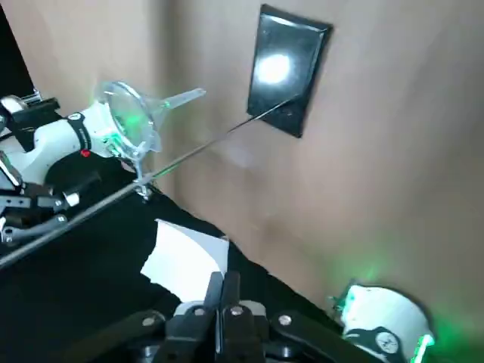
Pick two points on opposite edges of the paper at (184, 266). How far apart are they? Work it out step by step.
Actual size ≈ 3.8 cm
Opposite edges: (176, 294), (196, 231)
Size in the image = sqrt((196 - 176)^2 + (294 - 231)^2) = 66 px
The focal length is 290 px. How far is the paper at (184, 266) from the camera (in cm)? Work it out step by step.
Depth = focal length * actual size / size in the image = 290 * 3.8 / 66 = 16.7 cm
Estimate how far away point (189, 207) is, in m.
1.02
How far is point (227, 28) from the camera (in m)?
0.56
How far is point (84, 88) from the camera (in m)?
1.07
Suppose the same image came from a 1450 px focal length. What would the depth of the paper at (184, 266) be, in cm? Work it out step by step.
Depth = focal length * actual size / size in the image = 1450 * 3.8 / 66 = 83.5 cm
